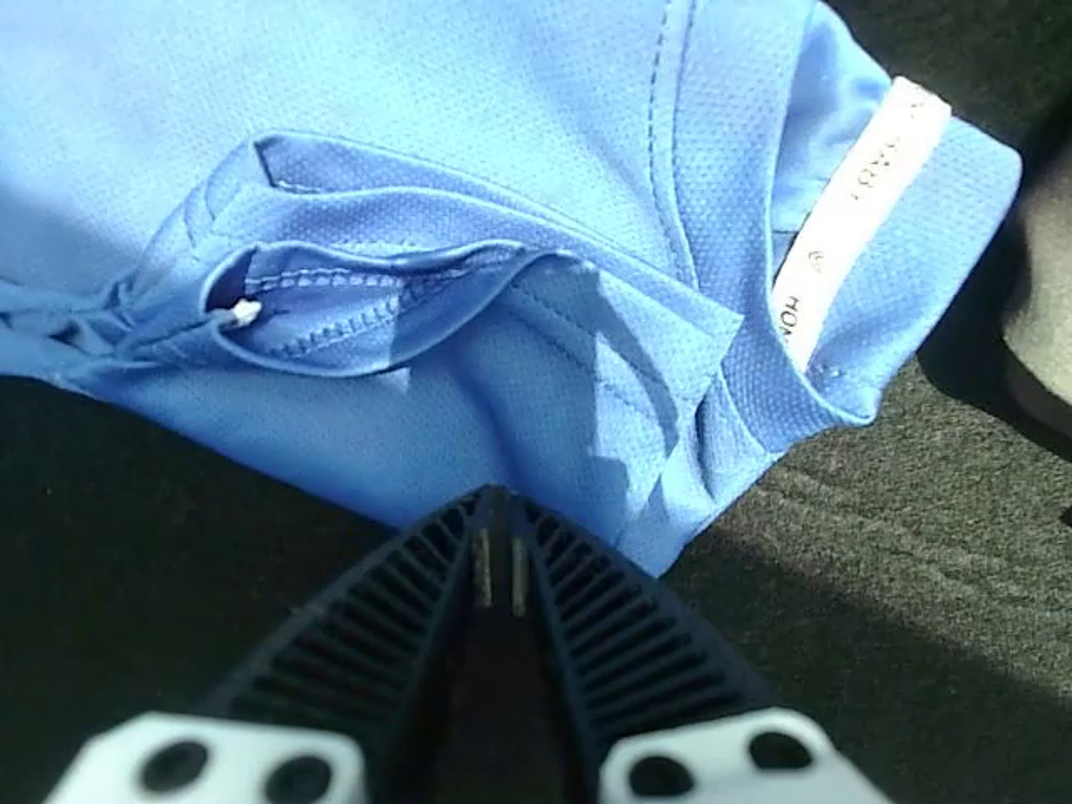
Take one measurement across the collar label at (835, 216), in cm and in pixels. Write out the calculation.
True size ~ 1.3 cm
Edge pixels: (814, 204), (872, 238)
Size in the image = sqrt((872 - 814)**2 + (238 - 204)**2) = 67 px
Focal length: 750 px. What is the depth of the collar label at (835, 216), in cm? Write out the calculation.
Distance = focal length * true size / size in the image = 750 * 1.3 / 67 = 14.6 cm
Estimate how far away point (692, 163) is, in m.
0.13
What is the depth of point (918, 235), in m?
0.14
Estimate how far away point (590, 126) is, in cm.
13.6
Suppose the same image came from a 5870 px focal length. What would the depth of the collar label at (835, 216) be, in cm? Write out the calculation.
Distance = focal length * true size / size in the image = 5870 * 1.3 / 67 = 113.9 cm
